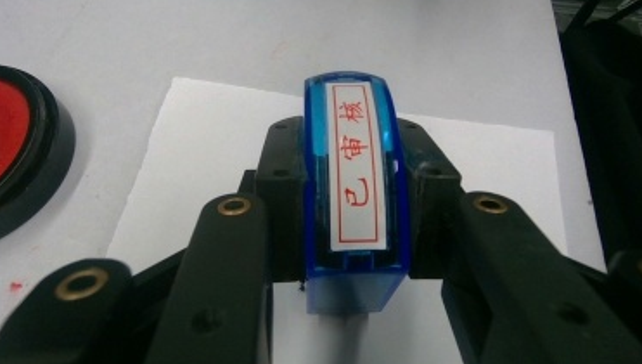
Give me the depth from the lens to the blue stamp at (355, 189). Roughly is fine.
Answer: 3 in
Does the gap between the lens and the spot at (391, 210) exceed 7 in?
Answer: no
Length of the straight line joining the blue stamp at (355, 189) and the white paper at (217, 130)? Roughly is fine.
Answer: 3 in
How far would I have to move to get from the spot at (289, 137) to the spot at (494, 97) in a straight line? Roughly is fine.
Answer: 4 in
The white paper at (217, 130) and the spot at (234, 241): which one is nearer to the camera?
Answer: the spot at (234, 241)
